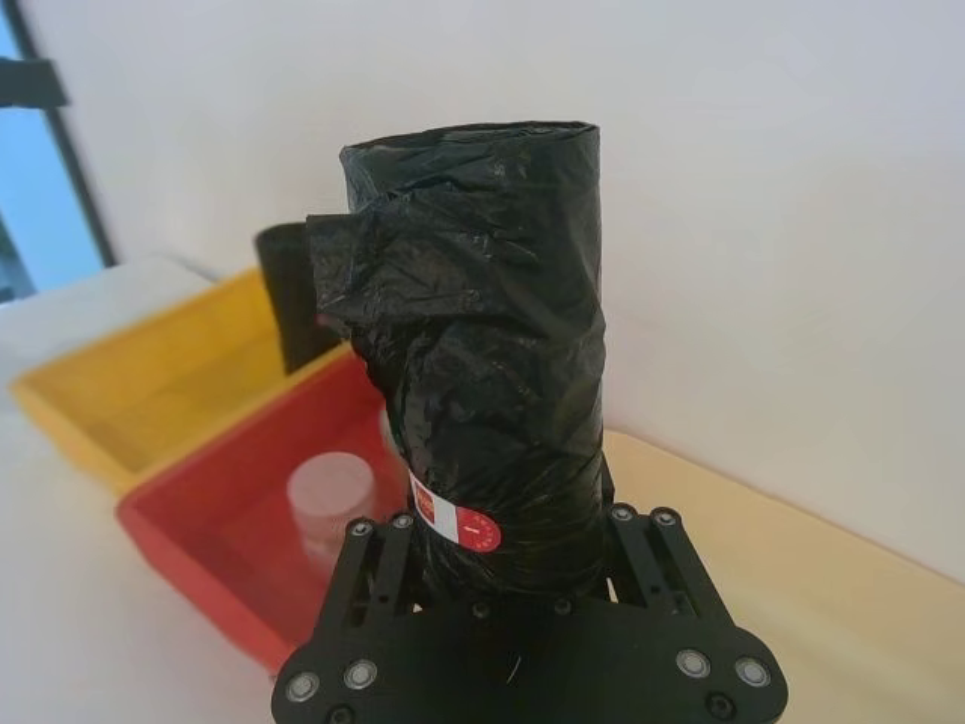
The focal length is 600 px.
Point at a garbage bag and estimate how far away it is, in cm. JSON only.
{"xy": [457, 275], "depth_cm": 9.6}
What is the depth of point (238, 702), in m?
0.334
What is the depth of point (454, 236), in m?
0.095
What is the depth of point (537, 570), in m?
0.122
